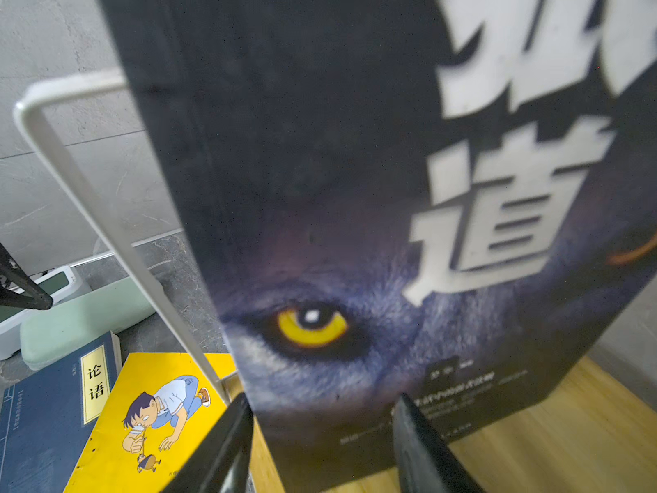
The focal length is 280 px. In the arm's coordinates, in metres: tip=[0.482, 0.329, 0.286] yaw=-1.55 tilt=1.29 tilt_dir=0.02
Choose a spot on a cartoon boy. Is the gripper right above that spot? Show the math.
Cartoon boy: at (174, 403)
Going straight down, the gripper lands at: (319, 405)
Offset right in the image ≈ -0.173 m
Offset up in the image ≈ 0.093 m
Image right, in the arm's axes = (cos(yaw), sin(yaw)) = (cos(-1.55), sin(-1.55)) = (0.021, -1.000)
Image up, in the arm's axes = (-sin(yaw), cos(yaw)) = (1.000, 0.021)
Move = offset right * image right + offset up * image up = -0.173 * (0.021, -1.000) + 0.093 * (1.000, 0.021) = (0.089, 0.175) m
Goal = tip + move = (0.482, 0.329) + (0.089, 0.175) = (0.571, 0.504) m
Distance to move = sqrt(0.089^2 + 0.175^2) = 0.196 m
Lined up (within 0.02 m)? 0.196 >= 0.02, so no
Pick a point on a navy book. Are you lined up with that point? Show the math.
Navy book: at (51, 408)
Going straight down, the gripper lands at: (319, 405)
Offset right in the image ≈ -0.328 m
Offset up in the image ≈ 0.092 m
Image right, in the arm's axes = (cos(yaw), sin(yaw)) = (cos(-1.55), sin(-1.55)) = (0.021, -1.000)
Image up, in the arm's axes = (-sin(yaw), cos(yaw)) = (1.000, 0.021)
Move = offset right * image right + offset up * image up = -0.328 * (0.021, -1.000) + 0.092 * (1.000, 0.021) = (0.085, 0.330) m
Goal = tip + move = (0.482, 0.329) + (0.085, 0.330) = (0.567, 0.659) m
Distance to move = sqrt(0.085^2 + 0.330^2) = 0.341 m
Lined up (within 0.02 m)? 0.341 >= 0.02, so no
